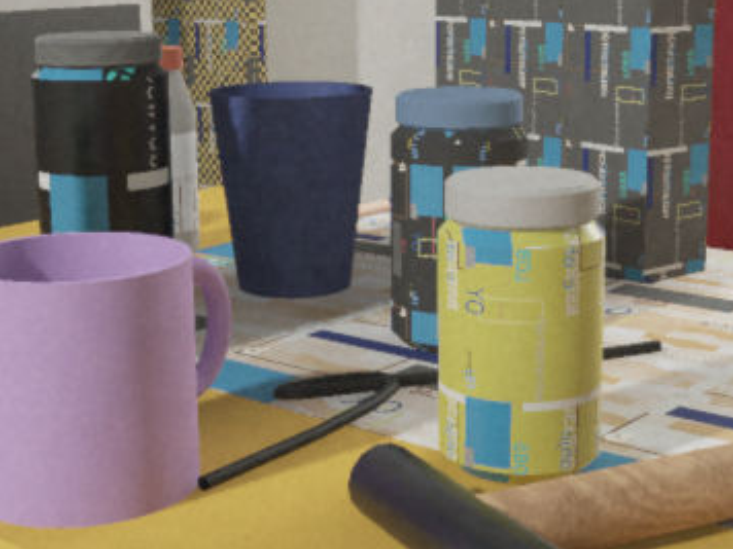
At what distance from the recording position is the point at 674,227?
83.0cm

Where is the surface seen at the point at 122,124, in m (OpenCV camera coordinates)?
(-0.122, -0.075, 0.719)

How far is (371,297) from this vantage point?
80.1cm

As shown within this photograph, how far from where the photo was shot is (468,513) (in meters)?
0.44

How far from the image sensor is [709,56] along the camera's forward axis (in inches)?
32.36

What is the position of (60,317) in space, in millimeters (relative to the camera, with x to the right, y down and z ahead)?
(-102, 14, 478)

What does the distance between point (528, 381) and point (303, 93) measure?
0.37 metres

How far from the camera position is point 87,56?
710 mm

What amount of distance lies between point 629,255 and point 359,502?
1.258 ft

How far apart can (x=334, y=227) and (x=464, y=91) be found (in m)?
0.13

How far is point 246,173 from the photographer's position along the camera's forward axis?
2.563 feet

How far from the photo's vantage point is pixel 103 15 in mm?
1173

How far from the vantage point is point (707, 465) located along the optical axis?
0.48 m
